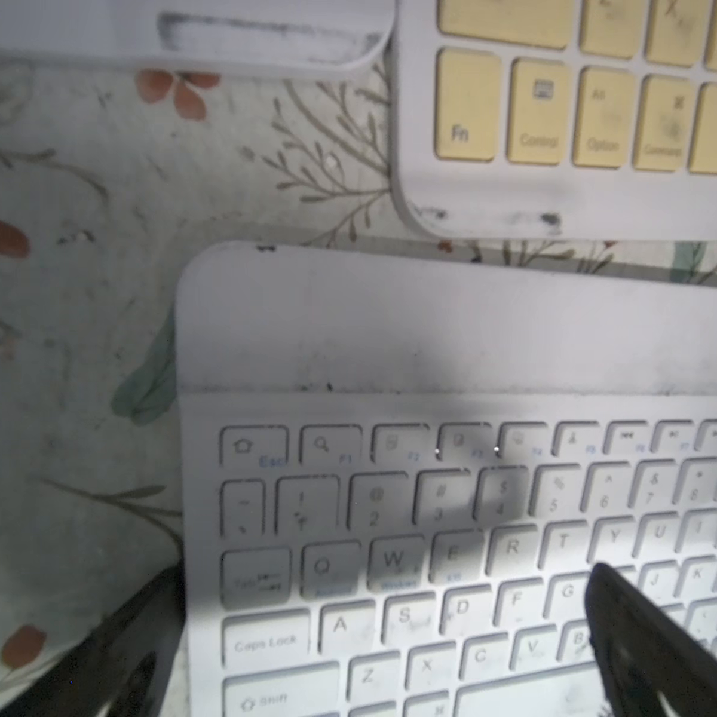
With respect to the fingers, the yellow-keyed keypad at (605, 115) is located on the right.
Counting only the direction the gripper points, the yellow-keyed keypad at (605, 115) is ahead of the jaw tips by 42 millimeters.
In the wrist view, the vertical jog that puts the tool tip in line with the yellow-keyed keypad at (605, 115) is 93 millimeters up.
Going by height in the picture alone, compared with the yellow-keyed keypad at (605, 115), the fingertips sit lower.
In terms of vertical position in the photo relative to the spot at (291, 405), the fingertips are further down.
